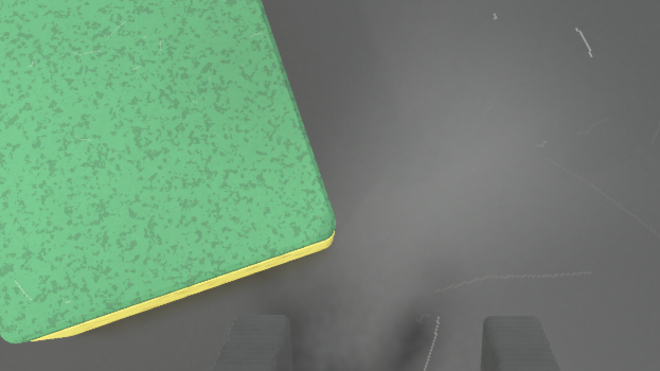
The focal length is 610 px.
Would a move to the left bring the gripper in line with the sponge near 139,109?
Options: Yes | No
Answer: Yes
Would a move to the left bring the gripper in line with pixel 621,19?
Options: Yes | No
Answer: No
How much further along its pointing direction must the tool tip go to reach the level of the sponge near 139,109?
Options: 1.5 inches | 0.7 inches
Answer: 1.5 inches
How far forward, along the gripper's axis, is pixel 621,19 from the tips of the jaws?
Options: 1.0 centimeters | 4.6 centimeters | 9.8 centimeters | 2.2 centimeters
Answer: 9.8 centimeters
